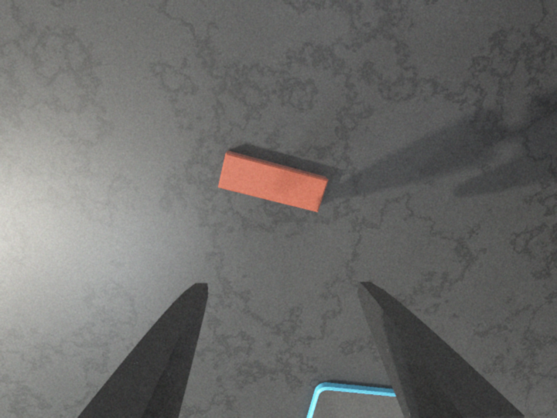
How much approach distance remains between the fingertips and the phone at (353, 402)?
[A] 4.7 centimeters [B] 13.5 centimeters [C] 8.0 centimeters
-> C
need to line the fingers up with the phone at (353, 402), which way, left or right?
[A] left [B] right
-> B
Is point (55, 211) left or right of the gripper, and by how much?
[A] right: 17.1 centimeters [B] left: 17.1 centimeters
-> B
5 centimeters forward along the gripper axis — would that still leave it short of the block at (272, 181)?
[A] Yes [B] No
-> A
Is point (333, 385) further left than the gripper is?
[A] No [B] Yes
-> A
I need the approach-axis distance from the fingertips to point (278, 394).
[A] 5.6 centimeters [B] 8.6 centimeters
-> B
